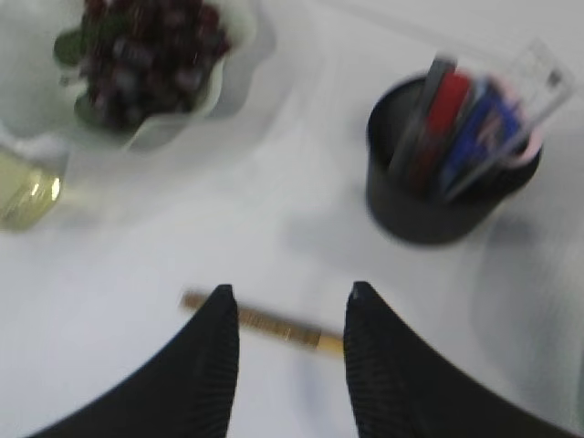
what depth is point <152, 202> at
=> 34.1 centimetres.
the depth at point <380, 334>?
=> 9.0 centimetres.
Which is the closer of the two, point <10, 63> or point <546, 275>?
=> Point <546, 275>.
